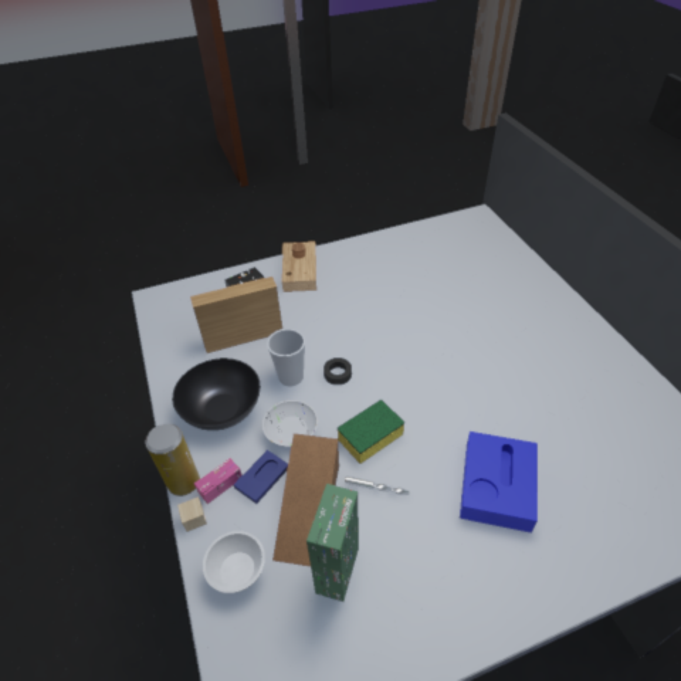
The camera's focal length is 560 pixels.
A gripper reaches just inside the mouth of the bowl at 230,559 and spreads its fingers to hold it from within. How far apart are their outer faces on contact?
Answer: 7.9 cm
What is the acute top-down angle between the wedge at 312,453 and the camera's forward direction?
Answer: 11°
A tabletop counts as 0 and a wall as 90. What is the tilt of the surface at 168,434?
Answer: 0°
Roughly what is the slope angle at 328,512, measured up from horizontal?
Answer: 0°
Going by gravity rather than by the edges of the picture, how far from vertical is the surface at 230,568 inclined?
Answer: 89°
